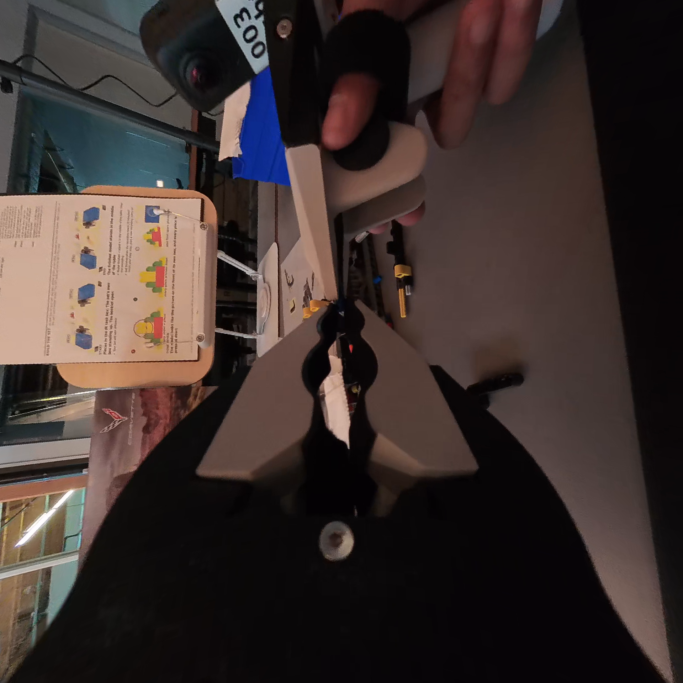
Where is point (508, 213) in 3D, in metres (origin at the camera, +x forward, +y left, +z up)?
(0.166, -0.097, 0.074)

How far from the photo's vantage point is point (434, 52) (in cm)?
12.6

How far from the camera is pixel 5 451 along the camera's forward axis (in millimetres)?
2732

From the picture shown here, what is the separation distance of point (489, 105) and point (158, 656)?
0.264 metres

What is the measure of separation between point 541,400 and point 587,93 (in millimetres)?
149

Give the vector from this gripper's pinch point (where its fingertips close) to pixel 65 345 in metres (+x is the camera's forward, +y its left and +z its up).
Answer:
(0.305, 0.441, -0.020)

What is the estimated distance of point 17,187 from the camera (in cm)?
297.9

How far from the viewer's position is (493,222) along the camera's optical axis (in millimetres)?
174

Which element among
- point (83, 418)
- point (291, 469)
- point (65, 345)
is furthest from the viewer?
point (83, 418)

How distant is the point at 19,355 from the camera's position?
0.451m

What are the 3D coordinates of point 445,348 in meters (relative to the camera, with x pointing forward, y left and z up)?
(0.202, -0.073, -0.005)

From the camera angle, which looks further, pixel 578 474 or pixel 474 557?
pixel 578 474

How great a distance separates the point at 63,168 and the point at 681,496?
16.587 feet

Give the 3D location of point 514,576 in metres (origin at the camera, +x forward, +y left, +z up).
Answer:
(0.046, -0.028, -0.037)

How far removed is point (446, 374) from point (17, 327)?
2.158ft

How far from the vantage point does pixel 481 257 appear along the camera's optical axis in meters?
0.180

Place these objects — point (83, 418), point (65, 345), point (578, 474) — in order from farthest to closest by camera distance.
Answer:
point (83, 418) > point (65, 345) > point (578, 474)

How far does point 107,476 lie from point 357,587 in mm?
477

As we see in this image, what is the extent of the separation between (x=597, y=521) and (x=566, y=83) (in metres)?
0.209

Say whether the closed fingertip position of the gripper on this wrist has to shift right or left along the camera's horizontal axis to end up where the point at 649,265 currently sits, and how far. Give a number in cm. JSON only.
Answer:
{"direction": "right", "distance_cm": 11.1}

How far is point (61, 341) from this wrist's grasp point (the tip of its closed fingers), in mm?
542

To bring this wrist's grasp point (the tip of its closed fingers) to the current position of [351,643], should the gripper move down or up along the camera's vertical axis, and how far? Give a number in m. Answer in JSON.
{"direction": "down", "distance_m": 0.056}

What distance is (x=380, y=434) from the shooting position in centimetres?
7.2

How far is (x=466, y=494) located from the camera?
0.061 meters

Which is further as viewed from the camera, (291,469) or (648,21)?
(648,21)

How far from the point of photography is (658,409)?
0.329ft

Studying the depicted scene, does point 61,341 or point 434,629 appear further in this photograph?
point 61,341
